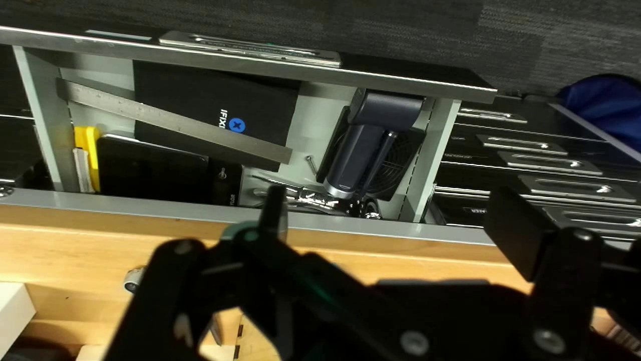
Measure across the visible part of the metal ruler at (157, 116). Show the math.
Real span ≈ 33.6 cm
Endpoints: (62, 89), (290, 156)
Span in pixels = √((290 − 62)² + (156 − 89)²) = 238 px
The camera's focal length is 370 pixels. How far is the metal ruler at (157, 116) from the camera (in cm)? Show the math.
Distance = focal length × real span / span in pixels = 370 × 33.6 / 238 = 52.2 cm
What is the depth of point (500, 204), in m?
0.149
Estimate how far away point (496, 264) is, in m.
0.489
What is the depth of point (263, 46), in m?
0.457
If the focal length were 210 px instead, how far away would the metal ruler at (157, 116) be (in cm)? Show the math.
Distance = focal length × real span / span in pixels = 210 × 33.6 / 238 = 29.6 cm
